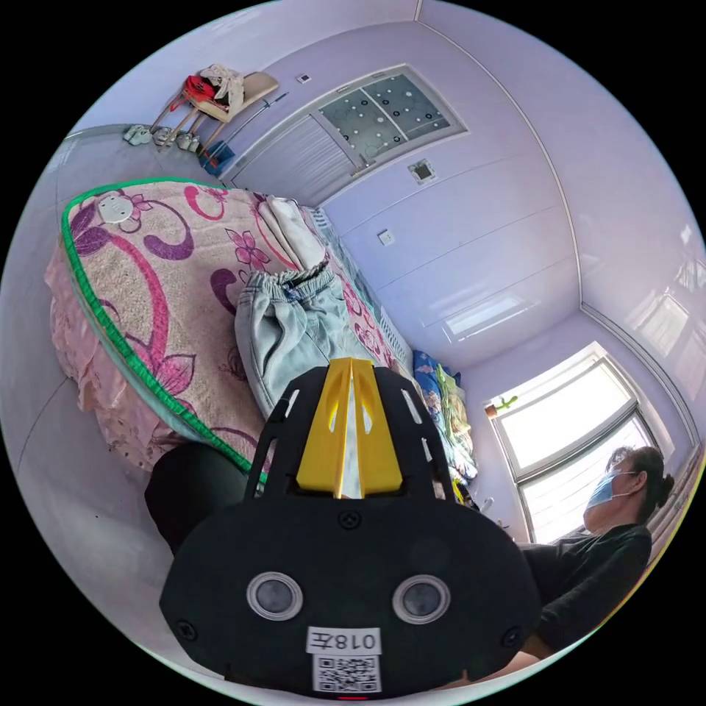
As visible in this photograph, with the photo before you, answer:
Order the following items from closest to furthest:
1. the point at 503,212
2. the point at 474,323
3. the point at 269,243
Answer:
1. the point at 269,243
2. the point at 503,212
3. the point at 474,323

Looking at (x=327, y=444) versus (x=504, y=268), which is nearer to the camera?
(x=327, y=444)

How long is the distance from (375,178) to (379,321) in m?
1.192

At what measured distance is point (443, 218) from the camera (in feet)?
4.600

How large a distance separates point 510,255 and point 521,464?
6.176 ft

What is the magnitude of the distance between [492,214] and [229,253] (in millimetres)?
2026

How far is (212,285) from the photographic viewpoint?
0.959ft

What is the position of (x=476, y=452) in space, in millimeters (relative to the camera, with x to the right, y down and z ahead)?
(1079, 832, 1530)

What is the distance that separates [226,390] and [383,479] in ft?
0.946

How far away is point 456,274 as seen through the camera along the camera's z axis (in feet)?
5.504

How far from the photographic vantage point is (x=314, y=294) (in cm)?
53.9

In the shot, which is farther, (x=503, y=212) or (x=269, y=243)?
(x=503, y=212)

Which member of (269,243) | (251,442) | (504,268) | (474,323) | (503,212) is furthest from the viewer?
(474,323)

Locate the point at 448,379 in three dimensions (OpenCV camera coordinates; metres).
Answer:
(0.928, 0.210, 1.913)

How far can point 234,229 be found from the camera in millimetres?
401

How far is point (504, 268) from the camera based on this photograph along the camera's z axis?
156.3 cm

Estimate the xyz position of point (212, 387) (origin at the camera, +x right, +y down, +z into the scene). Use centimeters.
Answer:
(-20.5, 4.2, 25.2)

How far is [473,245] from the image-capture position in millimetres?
1499

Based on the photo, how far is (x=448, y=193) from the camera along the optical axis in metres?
1.273

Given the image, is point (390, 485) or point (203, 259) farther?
point (203, 259)

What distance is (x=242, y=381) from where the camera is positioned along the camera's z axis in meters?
0.294

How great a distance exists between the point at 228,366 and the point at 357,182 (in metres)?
1.776

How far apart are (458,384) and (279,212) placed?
216.5cm
